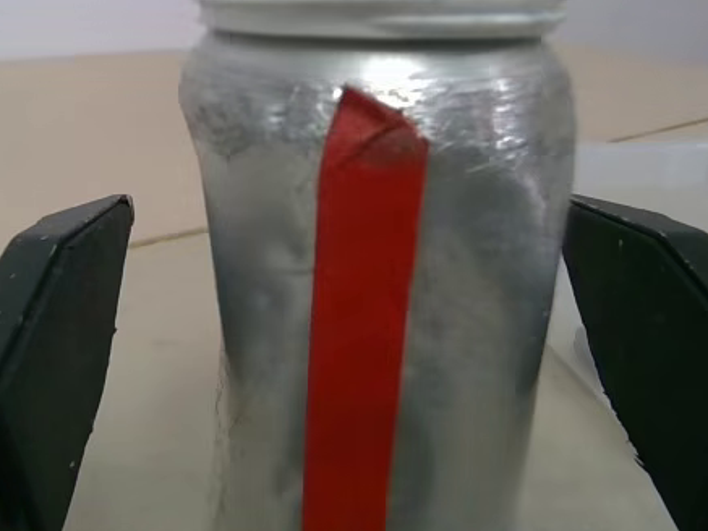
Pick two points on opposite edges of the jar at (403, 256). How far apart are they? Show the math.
Real size ≈ 3.8 cm
Edge pixels: (213, 256), (556, 256)
Size in the image = 556 - 213 = 343 px
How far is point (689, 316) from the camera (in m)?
0.068
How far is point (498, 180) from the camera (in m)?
0.062
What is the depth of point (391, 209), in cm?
6.1
